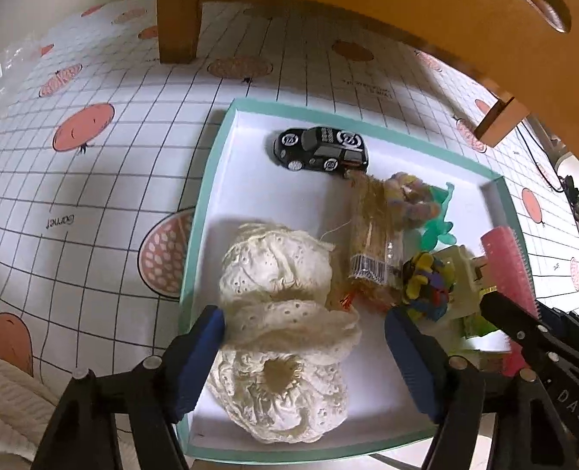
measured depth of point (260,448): 11.1 centimetres
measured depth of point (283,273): 12.0 centimetres
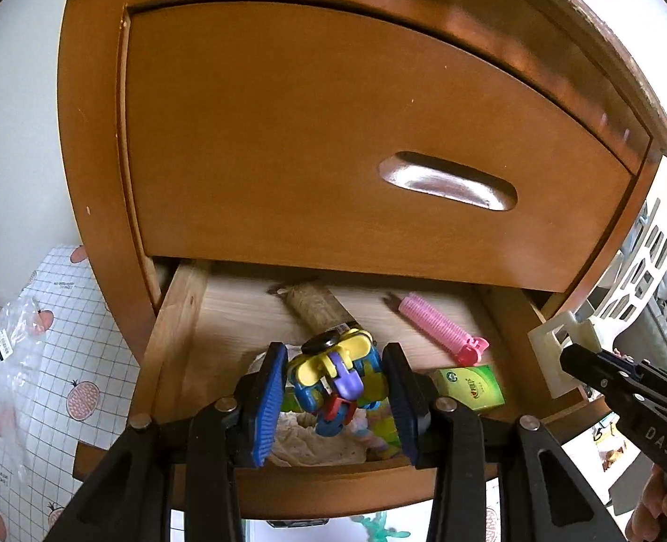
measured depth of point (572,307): 24.1 centimetres
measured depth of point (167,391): 15.2 centimetres
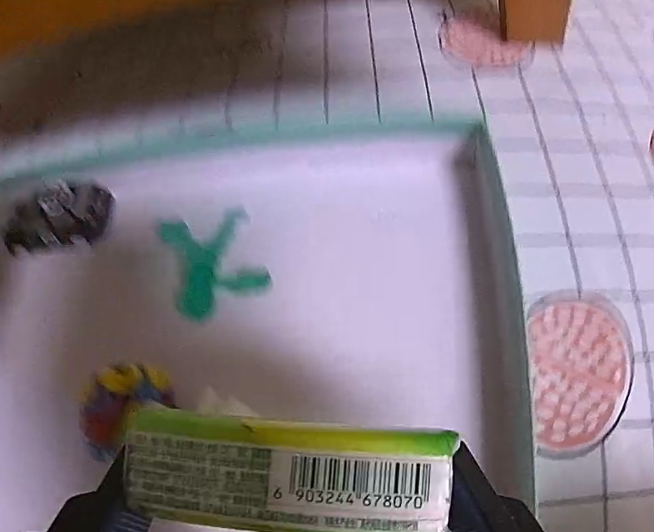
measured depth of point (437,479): 8.8 centimetres
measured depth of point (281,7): 33.7 centimetres
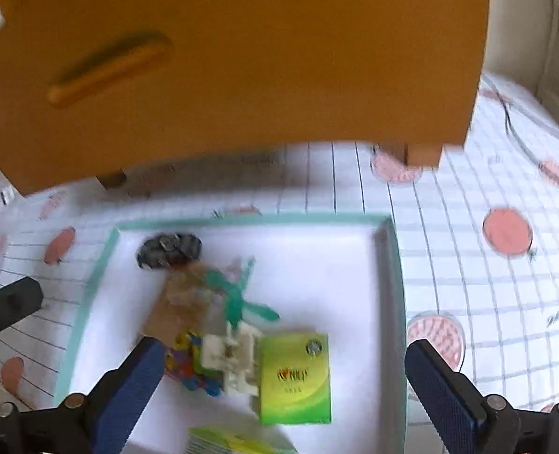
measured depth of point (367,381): 18.4 centimetres
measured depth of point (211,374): 19.3 centimetres
